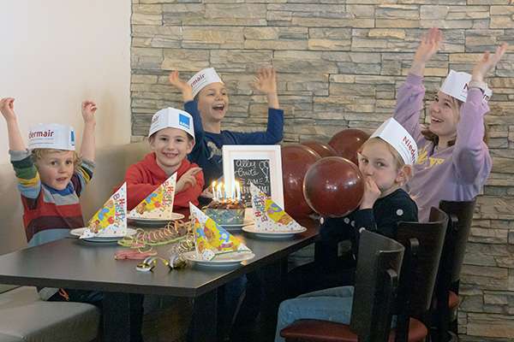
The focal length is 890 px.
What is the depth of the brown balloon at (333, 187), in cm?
326.0
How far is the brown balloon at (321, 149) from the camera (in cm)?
418.4
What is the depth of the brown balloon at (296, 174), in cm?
381.4
